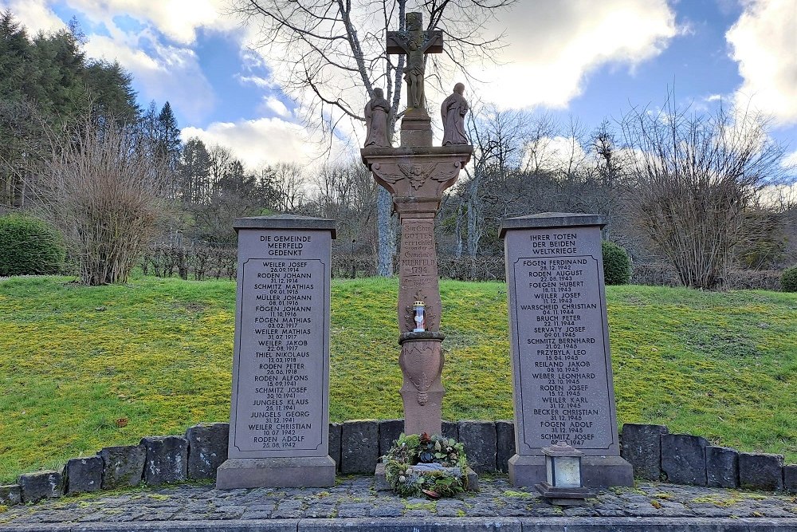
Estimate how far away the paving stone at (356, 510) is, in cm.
407.8
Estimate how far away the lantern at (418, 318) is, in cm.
579.7
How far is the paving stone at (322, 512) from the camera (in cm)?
405.1
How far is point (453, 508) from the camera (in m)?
4.08
